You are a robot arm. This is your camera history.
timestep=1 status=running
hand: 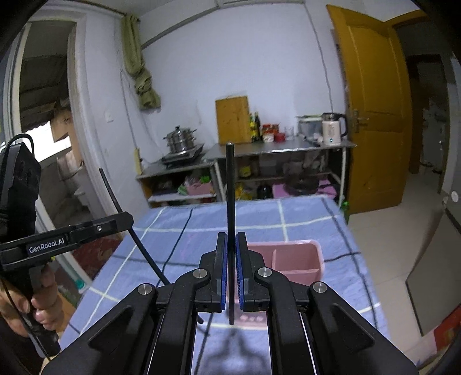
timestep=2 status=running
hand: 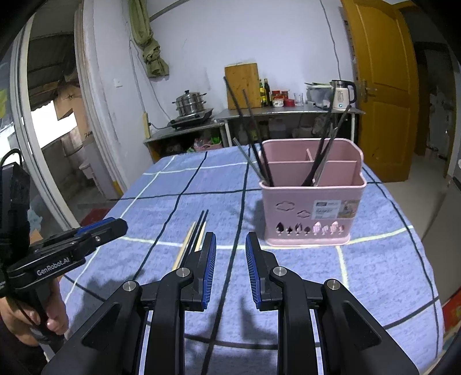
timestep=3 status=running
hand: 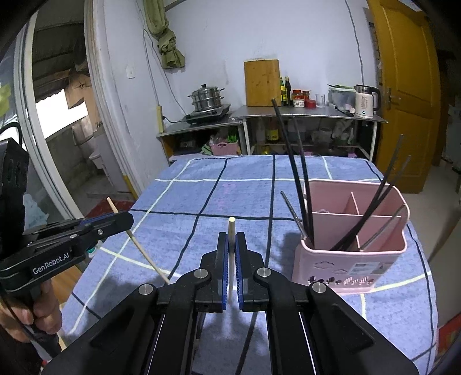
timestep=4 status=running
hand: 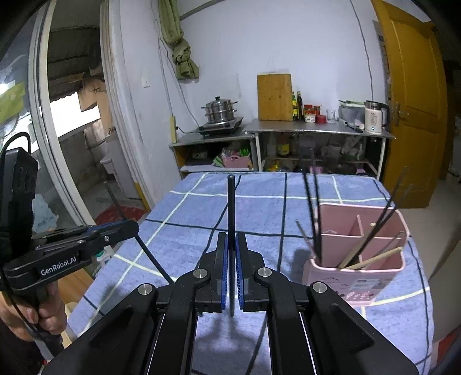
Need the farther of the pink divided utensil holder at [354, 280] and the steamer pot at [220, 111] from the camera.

The steamer pot.

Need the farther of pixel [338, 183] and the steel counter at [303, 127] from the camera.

The steel counter at [303, 127].

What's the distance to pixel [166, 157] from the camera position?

Approx. 1421 mm.

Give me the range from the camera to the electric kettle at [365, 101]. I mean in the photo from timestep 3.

Approx. 804 mm.

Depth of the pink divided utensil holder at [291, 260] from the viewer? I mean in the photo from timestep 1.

Approx. 277 mm.

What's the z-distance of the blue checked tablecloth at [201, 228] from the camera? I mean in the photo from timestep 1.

Approx. 575 mm.

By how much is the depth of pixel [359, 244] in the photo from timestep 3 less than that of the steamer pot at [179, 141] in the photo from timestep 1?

1208 mm.

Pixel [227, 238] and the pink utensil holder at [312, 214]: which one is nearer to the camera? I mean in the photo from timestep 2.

The pink utensil holder at [312, 214].

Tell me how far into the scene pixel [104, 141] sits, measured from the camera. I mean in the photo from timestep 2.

Approx. 1077 mm.

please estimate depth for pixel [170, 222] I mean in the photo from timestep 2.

Approx. 366 mm.

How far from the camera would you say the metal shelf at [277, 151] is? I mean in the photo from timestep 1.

Approx. 1195 mm.

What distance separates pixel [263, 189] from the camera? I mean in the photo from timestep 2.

Approx. 219 mm.

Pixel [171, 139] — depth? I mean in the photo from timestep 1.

Approx. 1394 mm.

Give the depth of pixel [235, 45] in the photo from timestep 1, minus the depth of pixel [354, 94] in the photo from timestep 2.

309 mm.

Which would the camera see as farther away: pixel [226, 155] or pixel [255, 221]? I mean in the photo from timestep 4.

Pixel [226, 155].

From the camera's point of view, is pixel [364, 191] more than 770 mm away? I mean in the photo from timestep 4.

No.

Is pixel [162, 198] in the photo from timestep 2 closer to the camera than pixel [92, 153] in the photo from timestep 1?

Yes.

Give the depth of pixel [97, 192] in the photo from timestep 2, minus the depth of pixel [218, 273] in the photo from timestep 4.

2186 mm.

